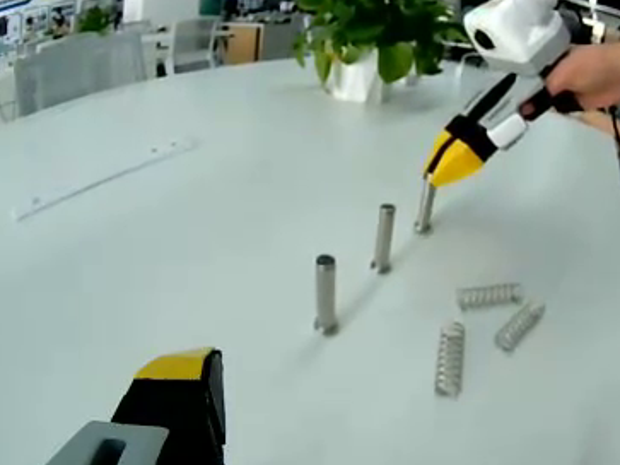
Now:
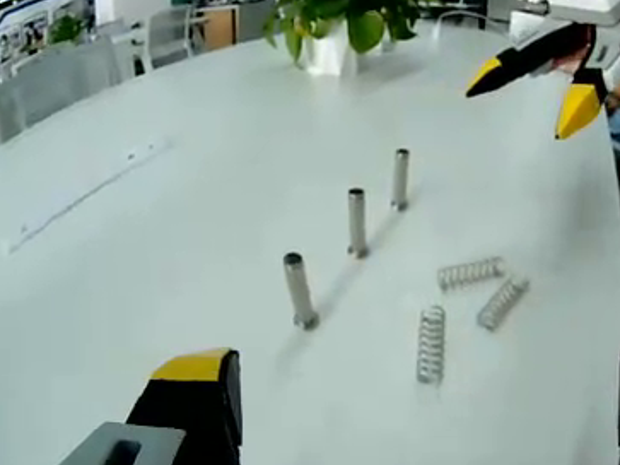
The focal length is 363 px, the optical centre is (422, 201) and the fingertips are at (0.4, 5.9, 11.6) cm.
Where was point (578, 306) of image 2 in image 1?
[588, 334]
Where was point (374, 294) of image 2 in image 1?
[395, 308]
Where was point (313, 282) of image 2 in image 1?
[338, 289]
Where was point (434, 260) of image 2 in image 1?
[455, 282]
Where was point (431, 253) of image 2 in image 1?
[451, 275]
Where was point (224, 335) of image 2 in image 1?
[231, 334]
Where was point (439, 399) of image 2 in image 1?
[455, 409]
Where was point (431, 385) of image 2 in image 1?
[448, 397]
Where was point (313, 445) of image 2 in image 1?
[325, 444]
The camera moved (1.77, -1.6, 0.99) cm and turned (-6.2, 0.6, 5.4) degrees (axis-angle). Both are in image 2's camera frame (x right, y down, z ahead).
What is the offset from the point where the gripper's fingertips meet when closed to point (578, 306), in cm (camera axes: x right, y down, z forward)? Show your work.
Same point in image 1: (588, 334)
Lens distortion: too large to triangulate
Depth by eye ≈ 25.5 cm
Right of the camera ≈ 12.1 cm
Down from the camera ≈ 8.2 cm
Offset = (right, down, depth) - fingertips = (12.1, 8.2, 25.5) - (0.4, 5.9, 11.6) = (11.7, 2.3, 13.9) cm
Between the fingers? no
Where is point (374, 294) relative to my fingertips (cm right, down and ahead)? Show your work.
Same point in image 1: (395, 308)
Lens distortion: small
Without the rotation = (395, 308) rotated by (6.2, -0.6, -5.4) degrees = (400, 269)
Disparity in x = 400 - 374 = 26 px
Pixels from centre = 400 - 422 = -22 px
Depth = (focal length * move right - pixels from centre * move ahead) / disparity = (363 * 1.77 - (-22) * 0.99) / 26 = (642.51 - (-21.78)) / 26 = 664.29 / 26 = 25.5 cm
Right of the camera ≈ -3.4 cm
Down from the camera ≈ 6.8 cm
Offset = (right, down, depth) - fingertips = (-3.4, 6.8, 25.5) - (0.4, 5.9, 11.6) = (-3.8, 0.9, 13.9) cm
Between the fingers? no
